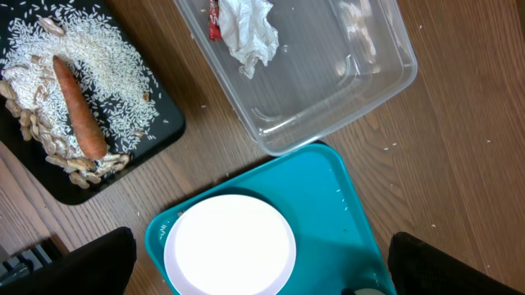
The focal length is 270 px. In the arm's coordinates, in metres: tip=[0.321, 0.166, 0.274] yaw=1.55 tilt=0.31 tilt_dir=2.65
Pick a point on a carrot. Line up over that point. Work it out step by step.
Carrot: at (88, 132)
Spot straight below the gripper: (233, 137)
Gap right in the image ≈ -0.171 m
Gap up in the image ≈ 0.010 m
Image right, in the arm's axes = (cos(yaw), sin(yaw)) = (cos(1.55), sin(1.55)) = (0.021, 1.000)
Image up, in the arm's axes = (-sin(yaw), cos(yaw)) = (-1.000, 0.021)
Move = gap right × image right + gap up × image up = -0.171 × (0.021, 1.000) + 0.010 × (-1.000, 0.021) = (-0.014, -0.171) m
Target = tip + move = (0.321, 0.166) + (-0.014, -0.171) = (0.307, -0.005) m
Length of the move = √((-0.014)² + (-0.171)²) = 0.172 m
Lined up already (within 0.02 m)? 0.172 ≥ 0.02, so no
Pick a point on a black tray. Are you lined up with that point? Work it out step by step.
Black tray: at (28, 151)
Spot straight below the gripper: (233, 137)
Gap right in the image ≈ -0.251 m
Gap up in the image ≈ -0.014 m
Image right, in the arm's axes = (cos(yaw), sin(yaw)) = (cos(1.55), sin(1.55)) = (0.021, 1.000)
Image up, in the arm's axes = (-sin(yaw), cos(yaw)) = (-1.000, 0.021)
Move = gap right × image right + gap up × image up = -0.251 × (0.021, 1.000) + (-0.014) × (-1.000, 0.021) = (0.009, -0.251) m
Target = tip + move = (0.321, 0.166) + (0.009, -0.251) = (0.330, -0.085) m
Length of the move = √(0.009² + (-0.251)²) = 0.251 m
Lined up (within 0.02 m)? 0.251 ≥ 0.02, so no
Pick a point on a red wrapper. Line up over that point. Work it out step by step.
Red wrapper: at (216, 36)
Spot straight below the gripper: (233, 137)
Gap right in the image ≈ -0.021 m
Gap up in the image ≈ 0.126 m
Image right, in the arm's axes = (cos(yaw), sin(yaw)) = (cos(1.55), sin(1.55)) = (0.021, 1.000)
Image up, in the arm's axes = (-sin(yaw), cos(yaw)) = (-1.000, 0.021)
Move = gap right × image right + gap up × image up = -0.021 × (0.021, 1.000) + 0.126 × (-1.000, 0.021) = (-0.126, -0.018) m
Target = tip + move = (0.321, 0.166) + (-0.126, -0.018) = (0.195, 0.148) m
Length of the move = √((-0.126)² + (-0.018)²) = 0.127 m
Lined up already (within 0.02 m)? 0.127 ≥ 0.02, so no
